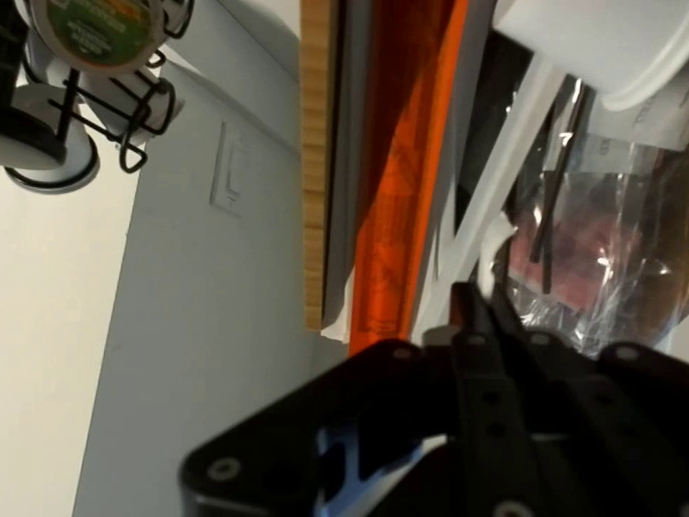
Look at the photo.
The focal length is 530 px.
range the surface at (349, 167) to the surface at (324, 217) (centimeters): 2.1
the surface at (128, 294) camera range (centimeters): 57.8
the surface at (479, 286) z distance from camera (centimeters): 16.2
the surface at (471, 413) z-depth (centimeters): 9.1
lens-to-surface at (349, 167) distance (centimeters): 19.7
